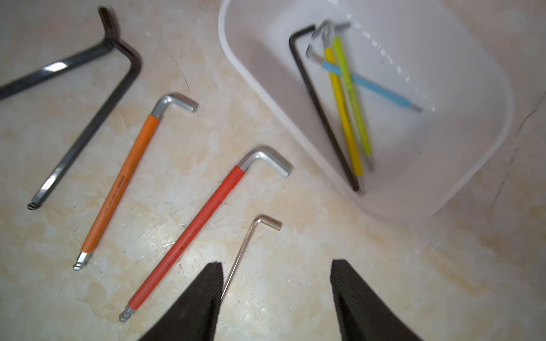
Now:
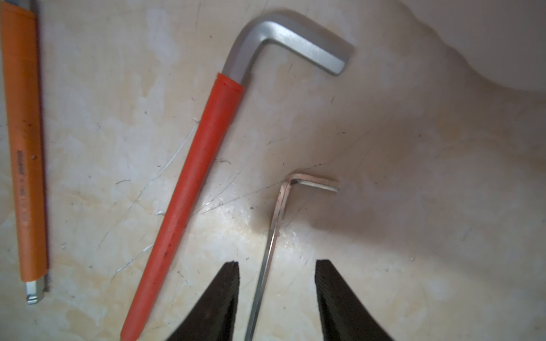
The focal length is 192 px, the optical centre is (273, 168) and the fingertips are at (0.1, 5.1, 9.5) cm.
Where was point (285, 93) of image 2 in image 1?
[262, 179]
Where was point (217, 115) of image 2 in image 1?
[231, 181]
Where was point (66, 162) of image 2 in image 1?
[140, 186]
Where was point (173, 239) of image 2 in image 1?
[188, 240]
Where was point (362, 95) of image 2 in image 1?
[296, 188]
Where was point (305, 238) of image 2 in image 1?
[259, 255]
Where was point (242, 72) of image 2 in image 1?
[246, 166]
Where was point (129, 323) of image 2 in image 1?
[136, 296]
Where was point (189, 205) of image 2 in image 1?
[203, 222]
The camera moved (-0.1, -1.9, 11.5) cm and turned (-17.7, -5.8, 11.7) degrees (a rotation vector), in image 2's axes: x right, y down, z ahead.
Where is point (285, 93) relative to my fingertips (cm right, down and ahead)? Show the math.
Match in image 1: (262, 179)
Lens distortion: small, but non-square pixels can throw off triangulation
Estimated depth ≈ 10.2 cm
Right of the camera ≈ 0.7 cm
Down from the camera ≈ -3.8 cm
From the fingertips = (right, down, depth) − fingertips = (0.7, -3.8, 10.2) − (0.1, 5.1, 9.5) = (0.6, -8.9, 0.7) cm
Between the fingers? no
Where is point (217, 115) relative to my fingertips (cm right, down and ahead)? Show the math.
Match in image 1: (231, 181)
Lens distortion: small
Without the rotation = (231, 181) rotated by (17.7, 5.8, -11.7) degrees = (248, 128)
Shift in x = 248 − 217 = 31 px
Pixels from centre = 248 − 273 = -25 px
Depth = (focal length × move right − pixels from centre × move ahead) / shift = (192 × (-0.1) − (-25) × 11.5) / 31 = (-19.2 − (-287.5)) / 31 = 268.3 / 31 = 8.7 cm
Right of the camera = (x − centre x) × depth / focal length = (217 − 273) × 8.7 / 192 = -2.5 cm
Down from the camera = (y − centre y) × depth / focal length = (115 − 168) × 8.7 / 192 = -2.4 cm
From the fingertips = (right, down, depth) − fingertips = (-2.5, -2.4, 8.7) − (0.1, 5.1, 9.5) = (-2.6, -7.5, -0.8) cm
Between the fingers? no
